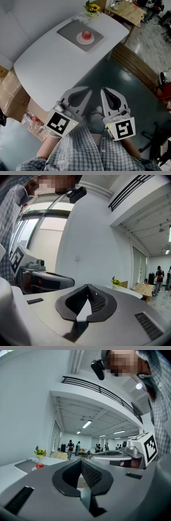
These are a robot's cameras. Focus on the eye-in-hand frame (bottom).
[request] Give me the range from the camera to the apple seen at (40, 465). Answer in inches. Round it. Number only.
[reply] 12
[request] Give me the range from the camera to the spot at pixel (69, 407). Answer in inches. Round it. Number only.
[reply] 80
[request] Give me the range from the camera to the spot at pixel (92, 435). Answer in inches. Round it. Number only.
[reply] 182
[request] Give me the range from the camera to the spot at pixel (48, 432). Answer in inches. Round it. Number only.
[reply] 60
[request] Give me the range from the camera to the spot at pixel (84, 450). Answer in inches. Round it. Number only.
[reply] 162
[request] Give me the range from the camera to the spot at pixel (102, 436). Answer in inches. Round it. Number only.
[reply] 183
